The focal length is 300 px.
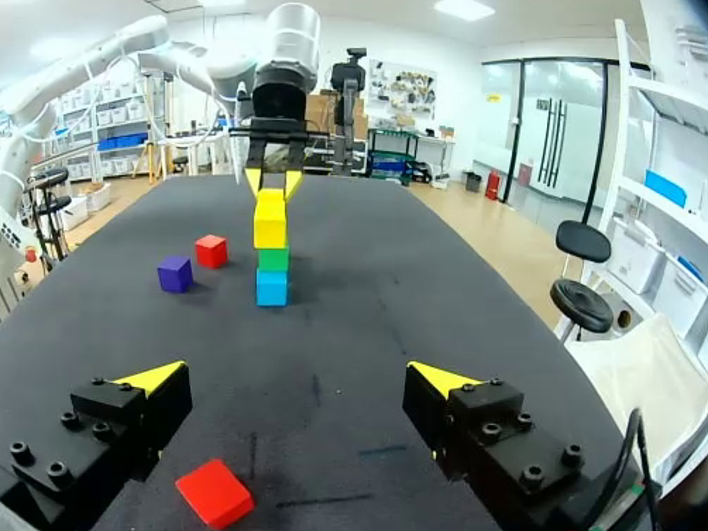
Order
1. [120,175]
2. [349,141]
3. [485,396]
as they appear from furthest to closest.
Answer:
[120,175] → [349,141] → [485,396]

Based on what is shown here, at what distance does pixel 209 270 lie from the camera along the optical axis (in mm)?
336

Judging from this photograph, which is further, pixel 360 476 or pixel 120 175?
pixel 120 175

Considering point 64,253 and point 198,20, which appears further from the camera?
point 198,20

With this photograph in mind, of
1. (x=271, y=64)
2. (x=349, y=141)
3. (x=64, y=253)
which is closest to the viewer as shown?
(x=271, y=64)

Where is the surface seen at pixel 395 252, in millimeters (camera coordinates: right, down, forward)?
(63, -20, 445)

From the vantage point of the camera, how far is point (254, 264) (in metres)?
0.364

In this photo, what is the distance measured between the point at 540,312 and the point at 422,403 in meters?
2.164

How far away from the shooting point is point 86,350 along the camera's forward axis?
18.4cm

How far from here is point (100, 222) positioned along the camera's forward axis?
6.939 ft

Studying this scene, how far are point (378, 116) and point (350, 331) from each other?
480.0 cm

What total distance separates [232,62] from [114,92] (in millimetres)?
4791

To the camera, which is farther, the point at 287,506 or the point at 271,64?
the point at 271,64

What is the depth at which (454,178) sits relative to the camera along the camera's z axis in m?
5.065

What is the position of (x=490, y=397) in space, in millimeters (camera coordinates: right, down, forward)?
(37, 34, 68)

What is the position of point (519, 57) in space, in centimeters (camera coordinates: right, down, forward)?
(281.1, -321.5, 332.4)

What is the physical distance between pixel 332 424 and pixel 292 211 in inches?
17.00

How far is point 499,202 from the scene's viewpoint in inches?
170.41

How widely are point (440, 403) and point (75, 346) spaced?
30.7 cm

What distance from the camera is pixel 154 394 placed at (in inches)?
2.60

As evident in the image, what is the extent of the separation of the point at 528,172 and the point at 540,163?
31.8cm

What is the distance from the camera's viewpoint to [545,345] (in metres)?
0.291

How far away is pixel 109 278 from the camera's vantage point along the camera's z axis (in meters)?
0.283
